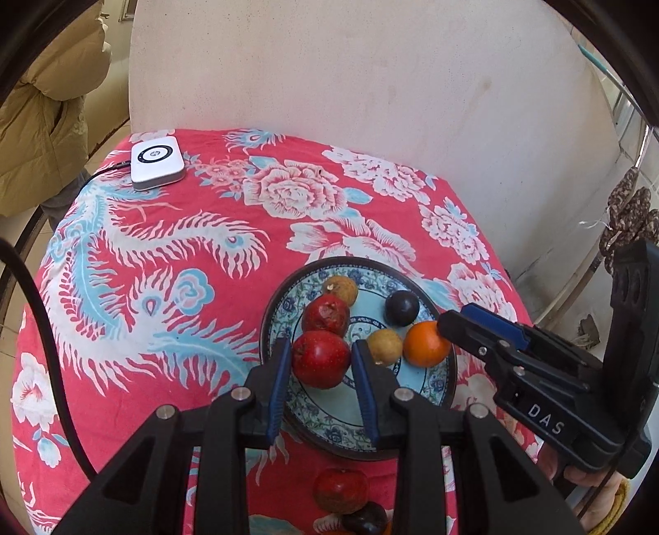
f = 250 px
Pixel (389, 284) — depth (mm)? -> 203 mm
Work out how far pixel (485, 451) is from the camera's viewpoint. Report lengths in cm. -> 4.6 cm
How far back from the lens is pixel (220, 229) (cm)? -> 19.7 cm
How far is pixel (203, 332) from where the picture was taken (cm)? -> 14.7 cm
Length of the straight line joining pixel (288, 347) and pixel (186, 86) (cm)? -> 34.2 cm
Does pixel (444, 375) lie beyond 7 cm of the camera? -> Yes
